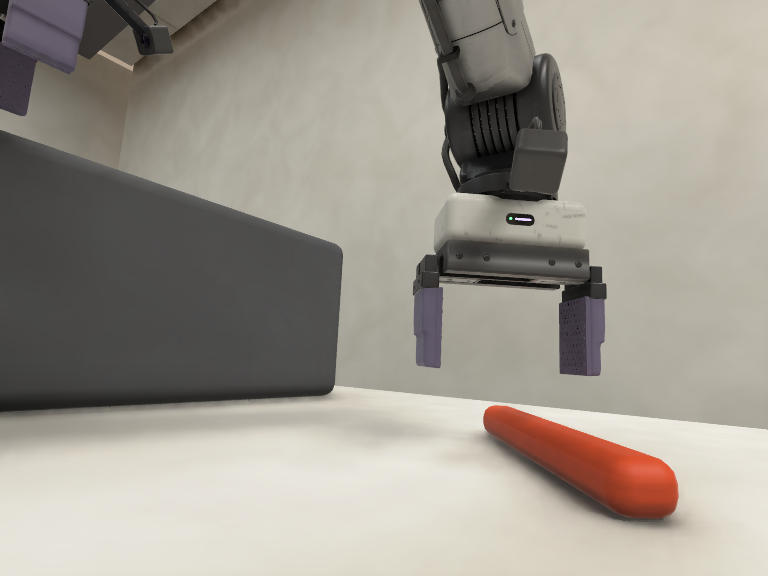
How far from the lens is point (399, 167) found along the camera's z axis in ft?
7.929

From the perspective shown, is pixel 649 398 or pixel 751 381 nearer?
pixel 751 381

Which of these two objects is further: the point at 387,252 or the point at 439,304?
the point at 387,252

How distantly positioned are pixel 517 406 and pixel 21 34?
2.179ft

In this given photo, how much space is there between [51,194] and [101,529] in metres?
0.363

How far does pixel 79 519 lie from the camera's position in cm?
15.4

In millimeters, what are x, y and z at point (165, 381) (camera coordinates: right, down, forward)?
(-231, 99, 471)

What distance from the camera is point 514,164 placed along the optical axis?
0.215 metres

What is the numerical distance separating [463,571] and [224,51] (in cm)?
442.5

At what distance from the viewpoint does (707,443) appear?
394mm

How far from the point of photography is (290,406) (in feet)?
1.708

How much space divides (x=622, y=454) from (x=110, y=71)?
6.263 meters

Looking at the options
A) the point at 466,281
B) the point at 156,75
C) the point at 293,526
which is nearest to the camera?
the point at 293,526

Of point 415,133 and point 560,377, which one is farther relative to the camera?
point 415,133

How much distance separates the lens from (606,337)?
167.7 centimetres

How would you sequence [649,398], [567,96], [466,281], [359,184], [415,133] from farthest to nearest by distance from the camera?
1. [359,184]
2. [415,133]
3. [567,96]
4. [649,398]
5. [466,281]

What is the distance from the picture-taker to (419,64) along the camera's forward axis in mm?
2445

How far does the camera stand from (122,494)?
18.2 centimetres

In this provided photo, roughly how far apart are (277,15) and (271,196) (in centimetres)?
146.7

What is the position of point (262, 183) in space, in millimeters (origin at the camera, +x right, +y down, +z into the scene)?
(-860, -740, 3154)

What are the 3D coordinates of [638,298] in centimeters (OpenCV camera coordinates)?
(93.3, 3.8, 163.3)

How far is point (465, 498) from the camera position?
20.0cm

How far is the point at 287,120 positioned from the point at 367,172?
93.3 centimetres
